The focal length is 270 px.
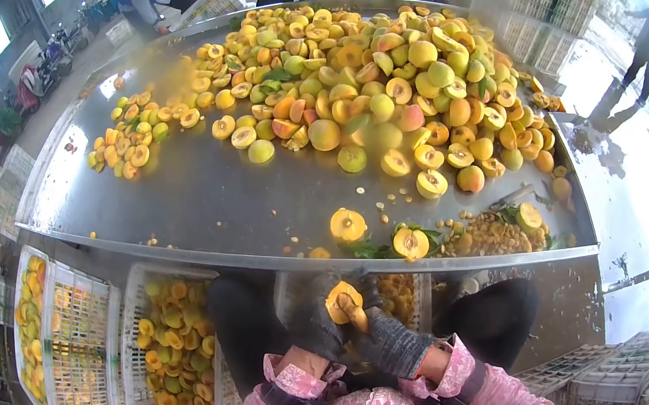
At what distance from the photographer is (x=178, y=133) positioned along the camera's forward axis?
0.70 m

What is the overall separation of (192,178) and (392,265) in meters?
0.51

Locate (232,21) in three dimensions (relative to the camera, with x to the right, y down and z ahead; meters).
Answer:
(-0.449, -0.857, 0.990)

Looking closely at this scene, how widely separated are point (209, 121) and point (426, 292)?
733 mm

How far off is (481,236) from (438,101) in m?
0.30

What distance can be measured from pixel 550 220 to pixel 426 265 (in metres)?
0.37

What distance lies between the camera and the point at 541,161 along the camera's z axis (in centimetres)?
49.5

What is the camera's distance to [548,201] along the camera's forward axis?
18.40 inches

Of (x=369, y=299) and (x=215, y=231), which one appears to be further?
(x=215, y=231)

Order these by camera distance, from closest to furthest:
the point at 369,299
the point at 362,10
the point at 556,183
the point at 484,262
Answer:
the point at 369,299
the point at 484,262
the point at 556,183
the point at 362,10

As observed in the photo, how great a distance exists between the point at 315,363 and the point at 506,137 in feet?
1.90

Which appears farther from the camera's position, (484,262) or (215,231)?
(215,231)

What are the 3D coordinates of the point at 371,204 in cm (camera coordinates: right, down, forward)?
(8.9, 0.3, 50.5)

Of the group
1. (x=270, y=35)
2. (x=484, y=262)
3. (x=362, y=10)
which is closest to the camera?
(x=484, y=262)

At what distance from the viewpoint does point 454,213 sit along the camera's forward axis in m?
0.49

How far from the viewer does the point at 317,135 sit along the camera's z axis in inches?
20.79

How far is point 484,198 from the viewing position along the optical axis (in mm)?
495

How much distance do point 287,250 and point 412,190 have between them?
273 millimetres

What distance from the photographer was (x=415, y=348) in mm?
274

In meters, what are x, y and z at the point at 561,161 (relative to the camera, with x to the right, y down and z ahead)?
(0.630, -0.119, 0.495)

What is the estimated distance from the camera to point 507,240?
15.71 inches

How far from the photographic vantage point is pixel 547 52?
30.89 inches

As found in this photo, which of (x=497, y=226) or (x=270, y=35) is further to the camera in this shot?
(x=270, y=35)
